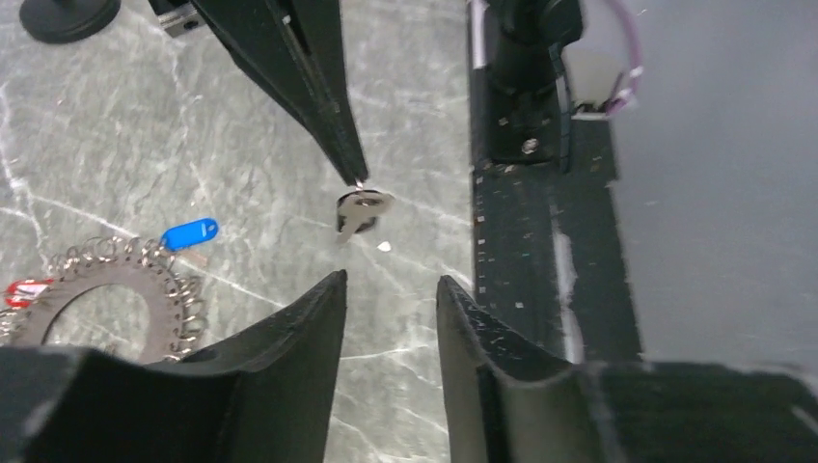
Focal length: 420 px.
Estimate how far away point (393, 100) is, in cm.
41.6
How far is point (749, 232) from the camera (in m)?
0.333
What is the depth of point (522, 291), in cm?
32.3
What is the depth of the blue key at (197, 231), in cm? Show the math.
Real size ≈ 4.8 cm
Edges: (162, 242), (218, 225)
Size in the image = √((218 − 162)² + (242 − 225)²) = 59 px
Depth = focal length × real size / size in the image = 420 × 4.8 / 59 = 34.2 cm
